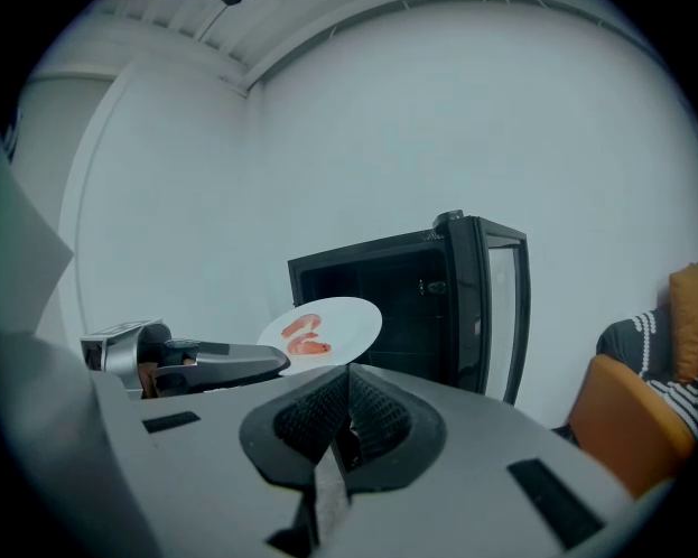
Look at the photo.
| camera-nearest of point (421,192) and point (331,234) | point (421,192) |
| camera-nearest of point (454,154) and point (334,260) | point (334,260) |
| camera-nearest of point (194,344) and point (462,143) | point (194,344) |
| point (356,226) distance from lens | 696 mm |
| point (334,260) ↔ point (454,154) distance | 613 mm |
